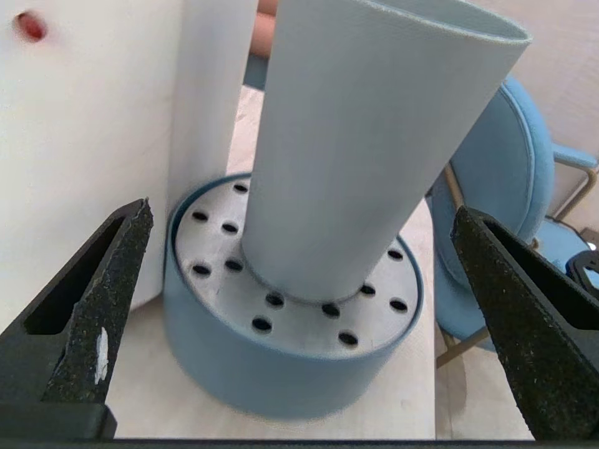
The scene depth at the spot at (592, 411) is 0.07 m.
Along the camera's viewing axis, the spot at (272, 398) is 0.17 m out.
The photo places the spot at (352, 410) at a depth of 0.20 m.
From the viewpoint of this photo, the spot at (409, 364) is 0.23 m away.
